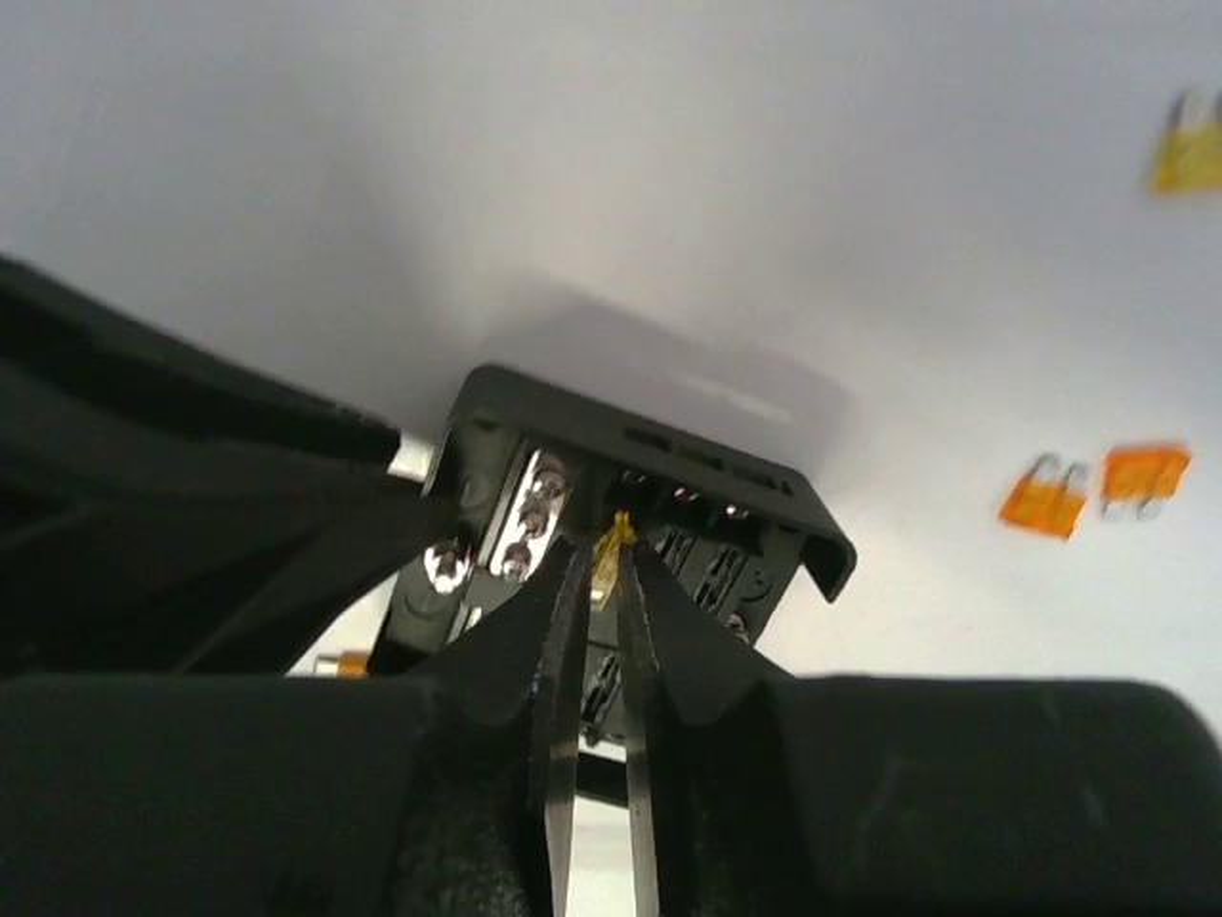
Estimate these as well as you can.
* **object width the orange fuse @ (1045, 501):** 2 cm.
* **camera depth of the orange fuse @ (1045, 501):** 19 cm.
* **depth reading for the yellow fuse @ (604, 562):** 16 cm.
